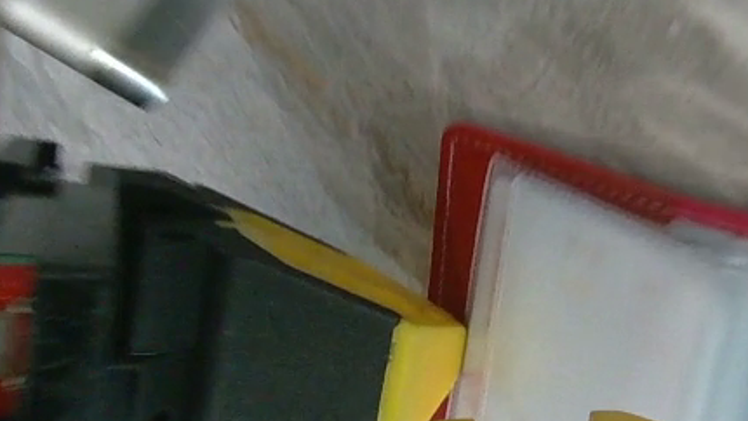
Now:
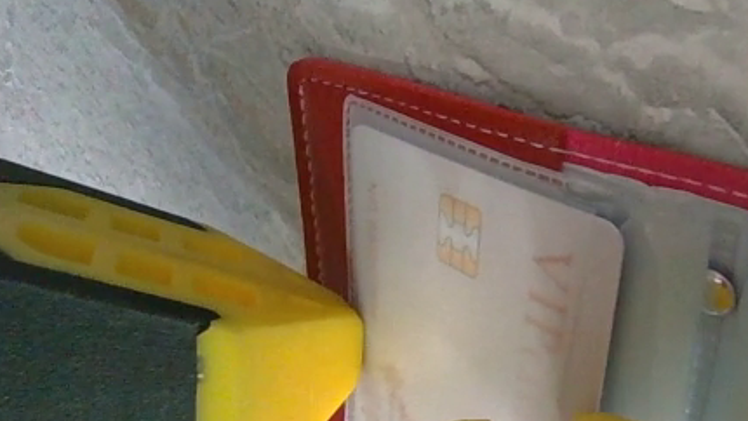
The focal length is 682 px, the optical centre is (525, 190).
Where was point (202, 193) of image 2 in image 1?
[330, 227]
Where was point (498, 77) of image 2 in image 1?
[638, 176]
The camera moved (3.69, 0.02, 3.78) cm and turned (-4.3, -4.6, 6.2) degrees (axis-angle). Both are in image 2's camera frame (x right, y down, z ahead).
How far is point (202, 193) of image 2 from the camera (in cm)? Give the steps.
In image 1: (330, 227)
Lens distortion: small
Without the rotation = (330, 227) rotated by (4.3, 4.6, -6.2) degrees = (391, 193)
Parallax in x = 391 - 202 = 189 px
Pixels from centre = 391 - 525 = -134 px
Depth = (focal length * move right - pixels from centre * move ahead) / parallax = (682 * 3.69 - (-134) * 3.78) / 189 = (2516.58 - (-506.52)) / 189 = 3023.1 / 189 = 16.0 cm
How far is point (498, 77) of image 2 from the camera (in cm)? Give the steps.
In image 1: (638, 176)
Lens distortion: small
Without the rotation = (638, 176) rotated by (4.3, 4.6, -6.2) degrees = (691, 109)
Parallax in x = 691 - 498 = 193 px
Pixels from centre = 691 - 525 = 166 px
Depth = (focal length * move right - pixels from centre * move ahead) / parallax = (682 * 3.69 - 166 * 3.78) / 193 = (2516.58 - 627.48) / 193 = 1889.1 / 193 = 9.8 cm
